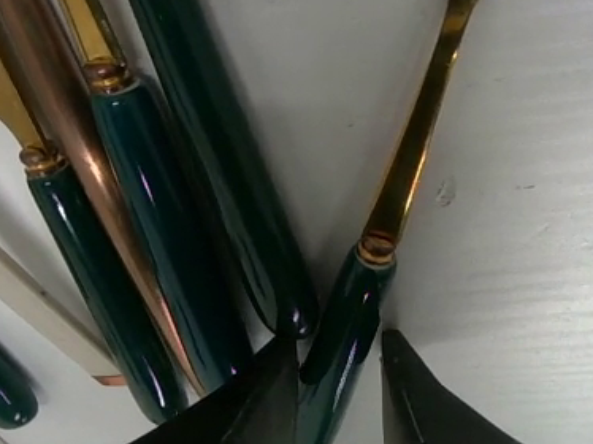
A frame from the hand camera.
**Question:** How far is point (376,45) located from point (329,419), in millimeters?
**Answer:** 90 millimeters.

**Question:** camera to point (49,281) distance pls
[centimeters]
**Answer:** 16.0 centimeters.

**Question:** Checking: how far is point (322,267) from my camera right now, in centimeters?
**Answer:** 13.8 centimeters.

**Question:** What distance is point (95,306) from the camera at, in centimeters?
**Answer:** 14.9 centimeters.

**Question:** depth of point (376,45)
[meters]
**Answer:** 0.104 meters.

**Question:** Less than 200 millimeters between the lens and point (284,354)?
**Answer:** Yep.

